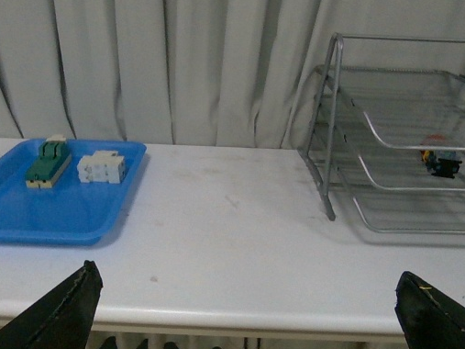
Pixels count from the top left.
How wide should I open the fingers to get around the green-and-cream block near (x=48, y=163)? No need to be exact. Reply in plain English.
My estimate is 5 cm.

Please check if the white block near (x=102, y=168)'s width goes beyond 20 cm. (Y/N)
N

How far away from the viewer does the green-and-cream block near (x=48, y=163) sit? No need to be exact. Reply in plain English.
About 65 cm.

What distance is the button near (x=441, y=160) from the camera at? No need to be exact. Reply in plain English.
I'd estimate 67 cm.

